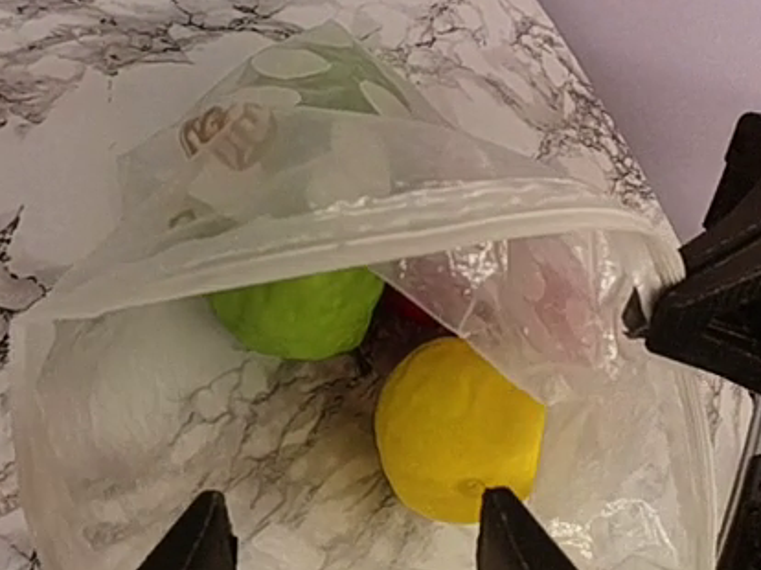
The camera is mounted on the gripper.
Input: Would pushing the yellow fruit near (458, 431) to the left, as seen from the camera, move it toward the green fruit near (311, 317)? Answer in JSON.
Output: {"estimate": "yes"}
Input: Counting pixel columns from the left edge, does the green fruit near (311, 317) sit in a higher-numbered column than the yellow fruit near (458, 431)? Answer in JSON.
Output: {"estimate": "no"}
Input: Viewing this photo on a small screen that starts at the top and scrolls down, which of the green fruit near (311, 317) or the yellow fruit near (458, 431) comes into view first? Answer in JSON.
Output: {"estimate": "the green fruit"}
